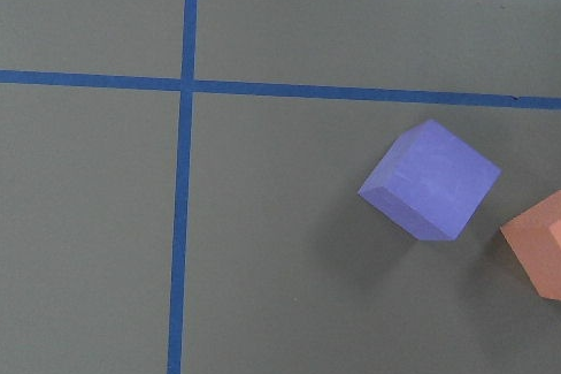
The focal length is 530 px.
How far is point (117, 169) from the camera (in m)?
0.405
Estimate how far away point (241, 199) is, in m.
0.408
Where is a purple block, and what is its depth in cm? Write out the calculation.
Pixel: (431, 182)
Opposite edges: (399, 225), (461, 141)
Size in pixels = √((461 - 399)² + (225 - 141)²) = 104 px
Physical size ≈ 7.5 cm
Depth = focal length · physical size / size in pixels = 530 · 7.5 / 104 = 38.2 cm
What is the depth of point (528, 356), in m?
0.408
